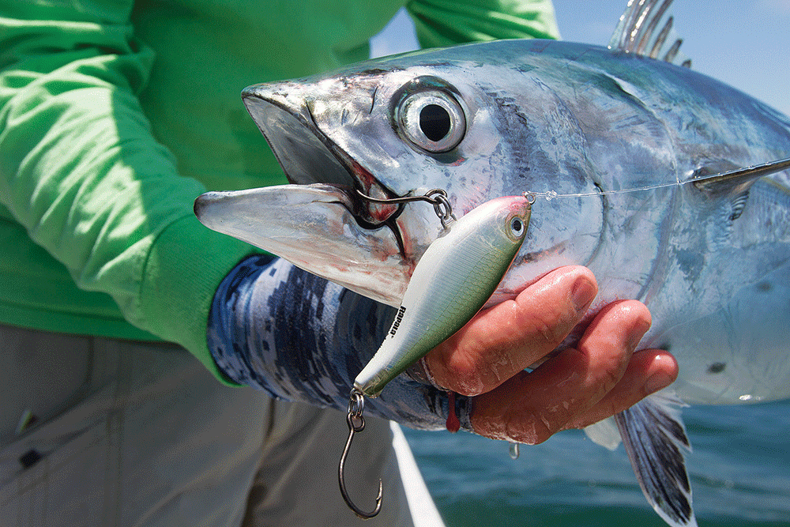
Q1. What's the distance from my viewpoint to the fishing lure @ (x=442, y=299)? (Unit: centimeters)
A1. 29.5 centimeters.

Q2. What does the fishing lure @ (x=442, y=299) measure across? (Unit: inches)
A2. 1.2 inches.

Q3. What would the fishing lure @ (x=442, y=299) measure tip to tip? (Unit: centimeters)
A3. 14.0 centimeters.

